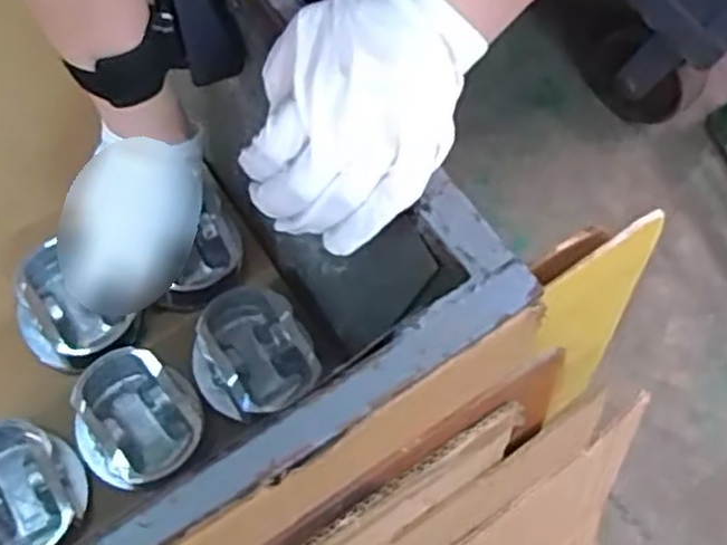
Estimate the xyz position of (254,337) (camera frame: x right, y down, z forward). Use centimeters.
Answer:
(-8.9, 5.0, 62.1)

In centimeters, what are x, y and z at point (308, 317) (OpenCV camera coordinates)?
(-4.8, 3.6, 64.9)

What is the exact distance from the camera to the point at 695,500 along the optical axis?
1108 millimetres

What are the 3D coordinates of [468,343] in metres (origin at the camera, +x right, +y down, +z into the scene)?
(0.045, 0.033, 0.393)

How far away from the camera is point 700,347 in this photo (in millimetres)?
1181

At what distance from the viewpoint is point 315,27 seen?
39.9 cm

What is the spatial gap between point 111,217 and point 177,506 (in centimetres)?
25.1

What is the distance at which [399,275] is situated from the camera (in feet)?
1.54

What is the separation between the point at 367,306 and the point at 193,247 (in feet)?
0.56

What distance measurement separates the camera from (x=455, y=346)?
1.281ft

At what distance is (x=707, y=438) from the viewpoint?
44.76 inches

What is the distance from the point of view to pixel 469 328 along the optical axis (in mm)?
394

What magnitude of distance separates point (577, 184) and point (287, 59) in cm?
93.9

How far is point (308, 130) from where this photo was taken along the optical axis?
38.3cm

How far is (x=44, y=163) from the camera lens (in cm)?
64.5
